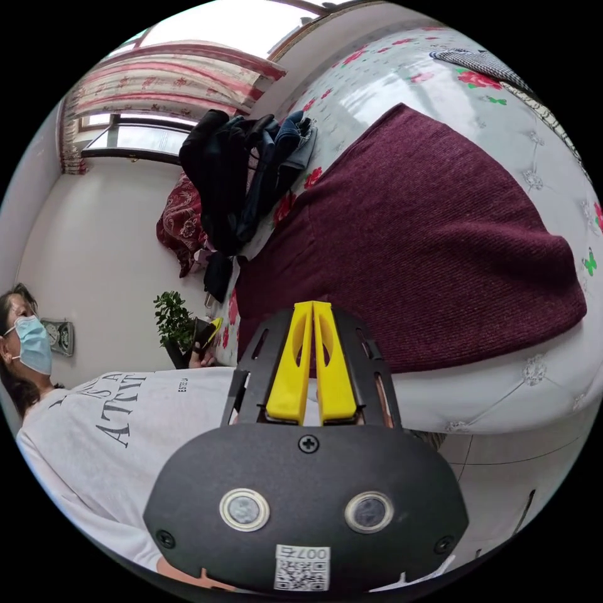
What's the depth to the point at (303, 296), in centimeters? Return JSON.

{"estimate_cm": 39.2}

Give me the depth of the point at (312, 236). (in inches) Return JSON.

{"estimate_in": 15.4}

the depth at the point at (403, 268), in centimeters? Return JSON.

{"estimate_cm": 21.8}

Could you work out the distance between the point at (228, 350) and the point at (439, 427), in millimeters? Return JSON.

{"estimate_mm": 890}

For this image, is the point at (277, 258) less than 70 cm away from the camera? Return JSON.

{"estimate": true}

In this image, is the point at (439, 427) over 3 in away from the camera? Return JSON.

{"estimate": true}

